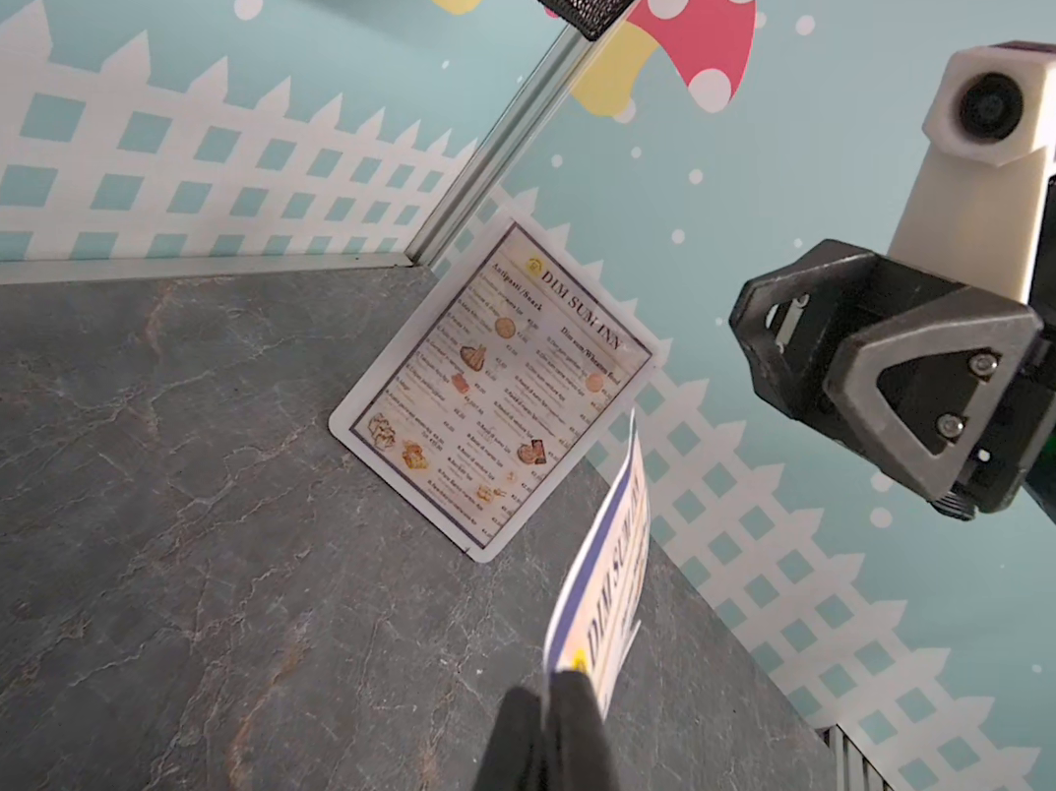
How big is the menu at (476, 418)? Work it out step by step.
Real span ≈ 19.7 cm
Edges: (417, 490), (584, 288)
Span in the image = sqrt((584 - 417)^2 + (490 - 288)^2) = 262 px
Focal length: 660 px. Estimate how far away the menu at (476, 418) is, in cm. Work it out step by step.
Depth = focal length * real span / span in the image = 660 * 19.7 / 262 = 49.6 cm
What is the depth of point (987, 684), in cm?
68.7
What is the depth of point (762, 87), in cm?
70.6
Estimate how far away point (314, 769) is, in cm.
34.3
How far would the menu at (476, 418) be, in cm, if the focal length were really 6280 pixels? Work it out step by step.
Depth = focal length * real span / span in the image = 6280 * 19.7 / 262 = 472.2 cm
